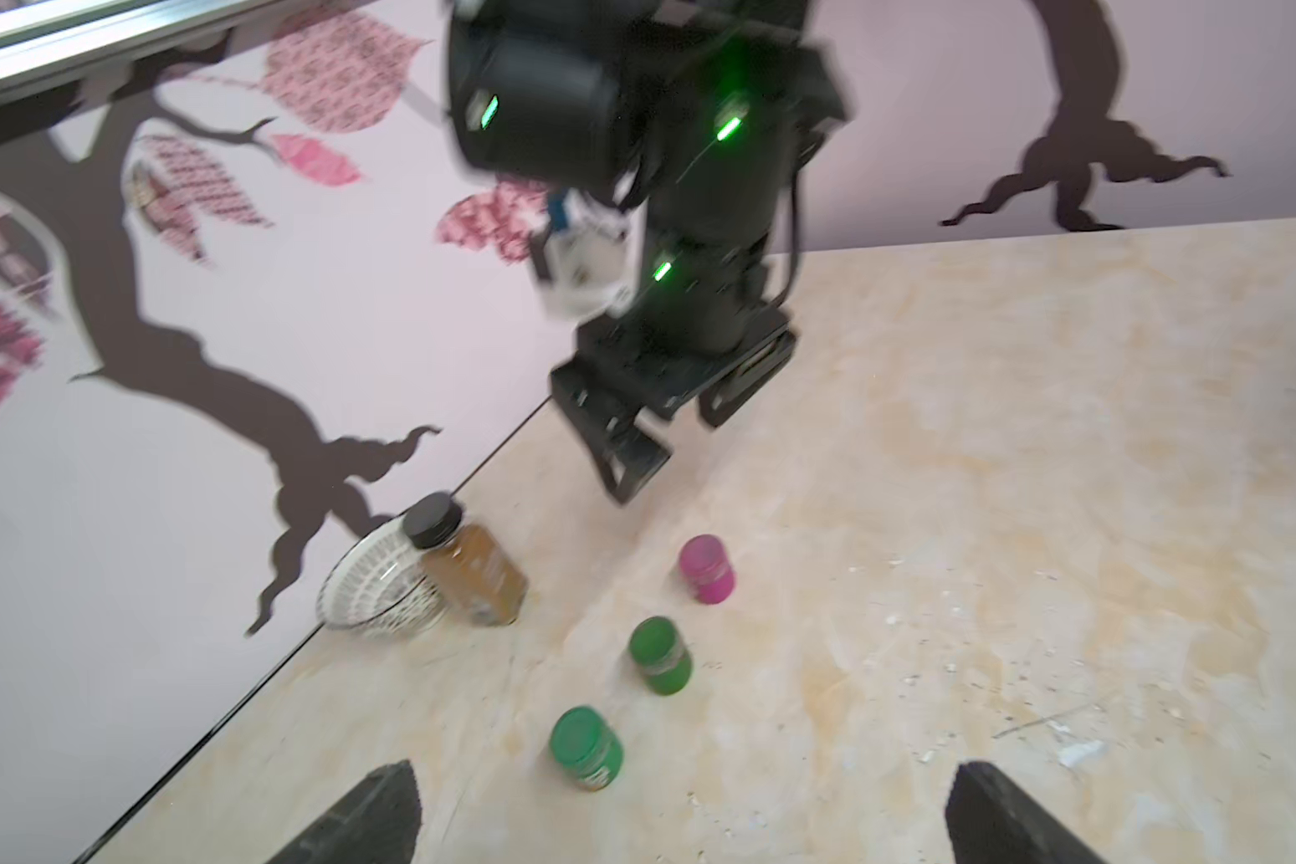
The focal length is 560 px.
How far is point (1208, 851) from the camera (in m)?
0.23
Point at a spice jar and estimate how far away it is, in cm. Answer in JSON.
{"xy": [470, 570], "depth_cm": 41.0}
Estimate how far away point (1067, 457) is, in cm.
38.2
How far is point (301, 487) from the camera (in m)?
0.54
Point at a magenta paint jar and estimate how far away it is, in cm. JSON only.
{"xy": [704, 562], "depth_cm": 38.2}
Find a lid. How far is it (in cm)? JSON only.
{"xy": [581, 729], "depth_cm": 32.1}
